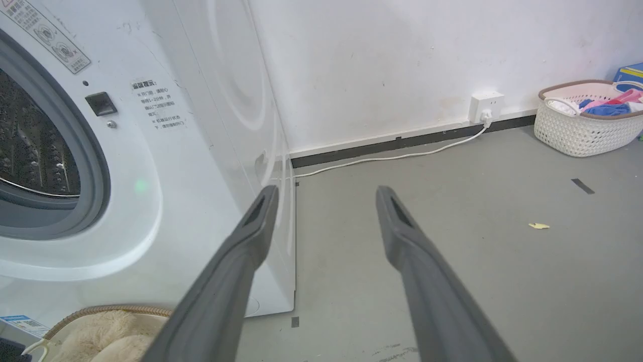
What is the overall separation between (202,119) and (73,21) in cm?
11.7

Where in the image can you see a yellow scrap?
(539, 225)

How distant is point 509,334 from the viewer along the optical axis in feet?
1.39

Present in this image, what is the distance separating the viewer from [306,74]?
732 millimetres

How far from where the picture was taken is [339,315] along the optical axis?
0.51 meters

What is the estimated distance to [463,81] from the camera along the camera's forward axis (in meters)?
0.78

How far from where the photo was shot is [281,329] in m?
0.51

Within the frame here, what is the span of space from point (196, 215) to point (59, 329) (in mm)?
394

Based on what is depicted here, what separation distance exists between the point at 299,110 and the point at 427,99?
41.9cm

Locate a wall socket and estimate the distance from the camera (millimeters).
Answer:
(485, 106), 808 millimeters

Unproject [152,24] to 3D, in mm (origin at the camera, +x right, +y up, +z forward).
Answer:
(-131, 122, 189)

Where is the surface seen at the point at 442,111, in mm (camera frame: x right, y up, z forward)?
(417, 231, 828)

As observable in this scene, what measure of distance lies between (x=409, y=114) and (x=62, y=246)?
896 mm

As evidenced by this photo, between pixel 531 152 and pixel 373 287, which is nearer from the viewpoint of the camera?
pixel 373 287

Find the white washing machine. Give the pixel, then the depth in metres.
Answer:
[191,151], 0.257 metres

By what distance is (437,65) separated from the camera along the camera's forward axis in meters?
0.74

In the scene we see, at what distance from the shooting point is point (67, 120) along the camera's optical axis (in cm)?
24.7

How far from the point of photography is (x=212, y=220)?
0.32 meters

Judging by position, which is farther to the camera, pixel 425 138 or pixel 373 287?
pixel 425 138

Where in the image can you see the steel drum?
(25,141)

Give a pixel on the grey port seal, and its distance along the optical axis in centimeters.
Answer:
[93, 166], 28.0 centimeters

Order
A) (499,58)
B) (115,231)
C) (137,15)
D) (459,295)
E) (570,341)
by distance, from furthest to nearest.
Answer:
(499,58) → (570,341) → (115,231) → (137,15) → (459,295)
